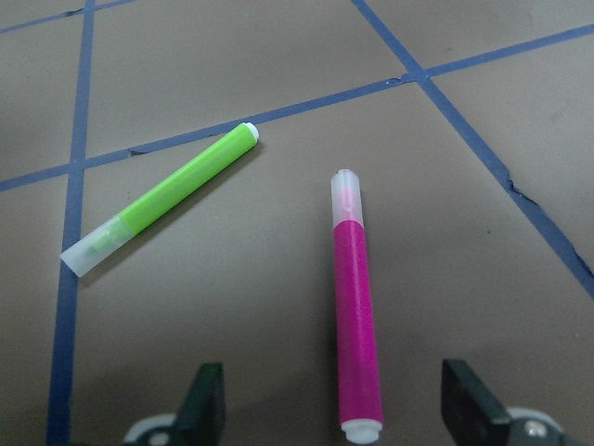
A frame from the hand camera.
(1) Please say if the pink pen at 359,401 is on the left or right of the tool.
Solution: Right.
